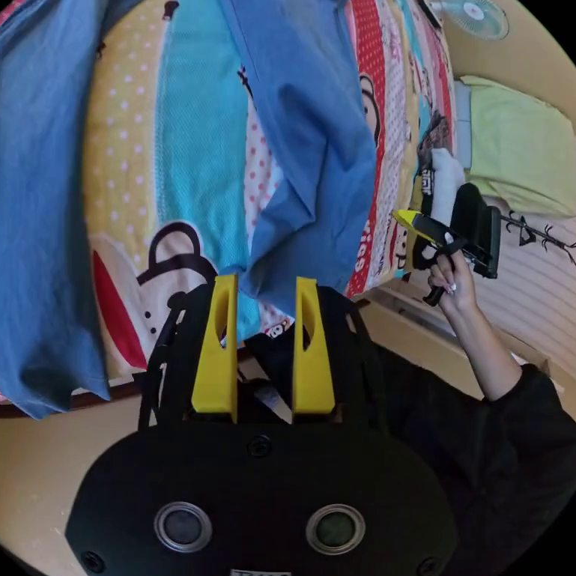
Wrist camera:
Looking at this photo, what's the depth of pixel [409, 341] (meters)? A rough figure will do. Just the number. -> 1.41
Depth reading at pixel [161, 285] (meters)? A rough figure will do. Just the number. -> 0.19
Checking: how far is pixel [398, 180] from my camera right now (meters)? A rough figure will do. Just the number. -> 0.44
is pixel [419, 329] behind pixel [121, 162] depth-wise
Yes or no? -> yes
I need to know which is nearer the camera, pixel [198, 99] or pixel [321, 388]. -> pixel [321, 388]
